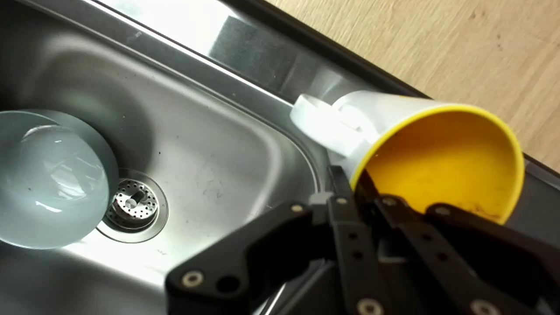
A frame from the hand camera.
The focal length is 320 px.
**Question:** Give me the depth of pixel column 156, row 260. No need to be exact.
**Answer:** 49 centimeters

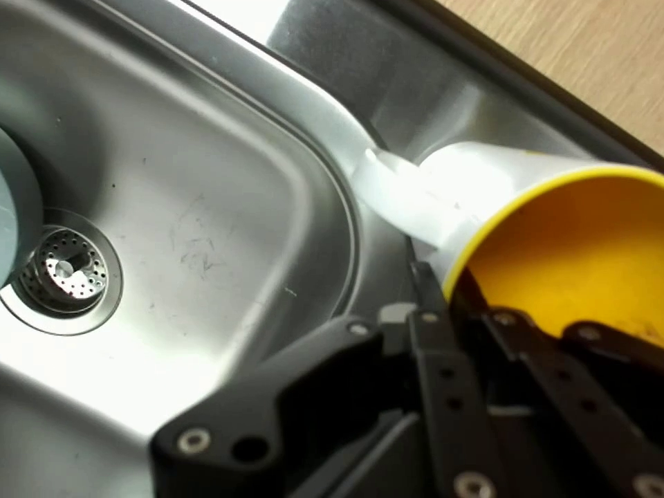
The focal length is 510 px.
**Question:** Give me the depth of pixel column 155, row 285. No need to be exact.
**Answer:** 45 centimeters

